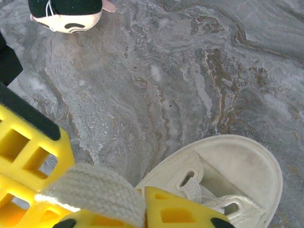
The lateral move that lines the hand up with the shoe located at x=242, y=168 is 8.0 centimetres right.
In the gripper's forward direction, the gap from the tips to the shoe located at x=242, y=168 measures 5.7 centimetres.
